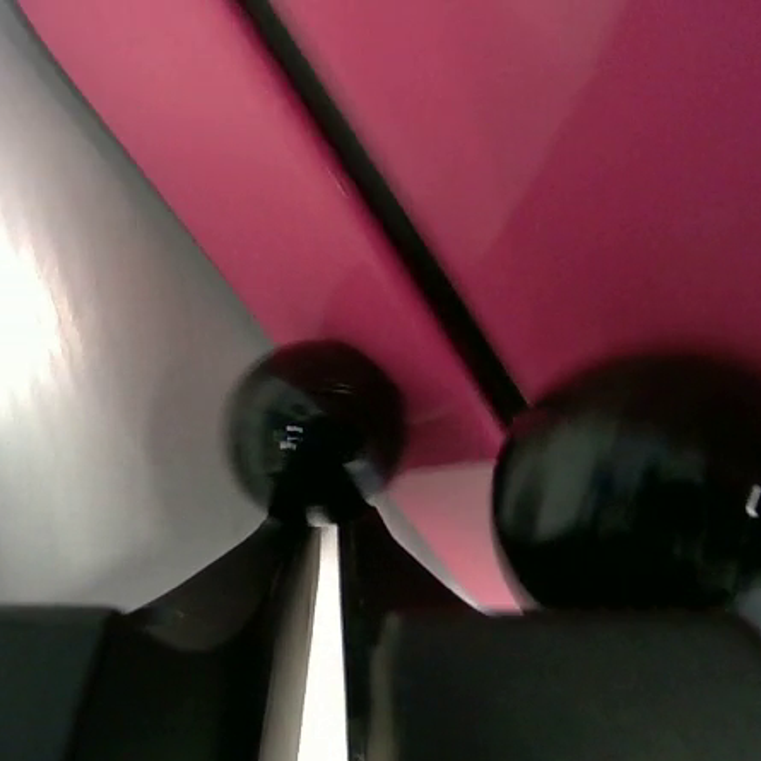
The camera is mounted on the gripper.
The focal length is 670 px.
Compared with the jaws, the black knob at x=719, y=503 is off to the right.
Measured from the camera, the black knob at x=719, y=503 is 7 cm away.
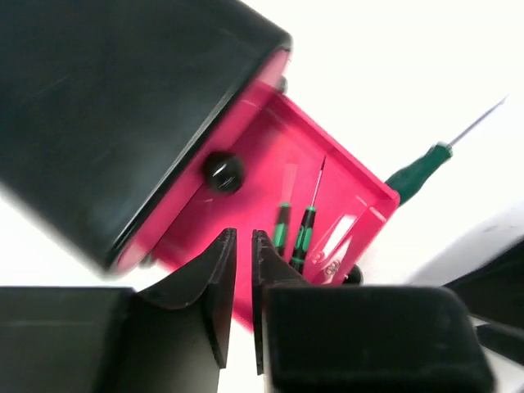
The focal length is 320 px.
Compared with the jaws, the round black knob at x=223, y=168 is off to the left.
Measured from the camera, the green-handled screwdriver at x=303, y=241 is 29 cm away.
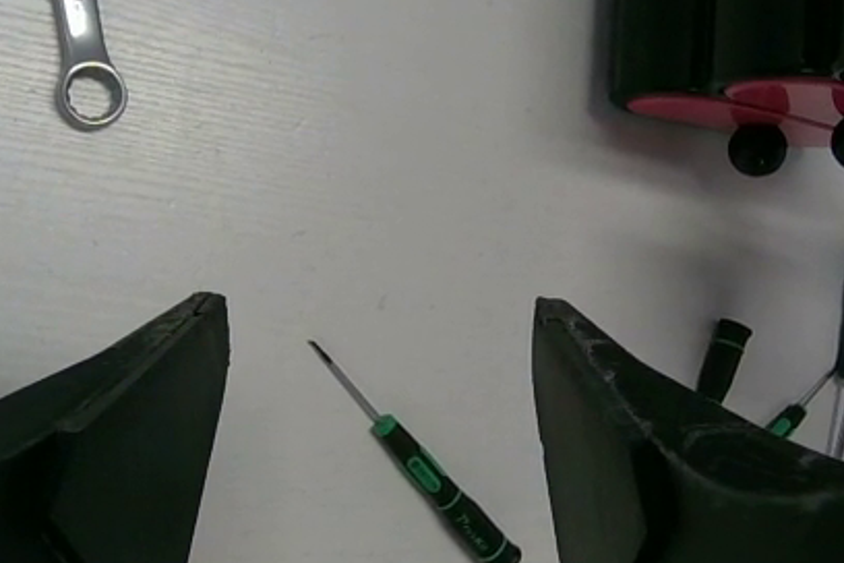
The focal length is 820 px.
Compared with the jaws, the thin screwdriver at x=485, y=539 is off to the right.
Measured from the camera, the thin screwdriver at x=485, y=539 is 37 cm away.
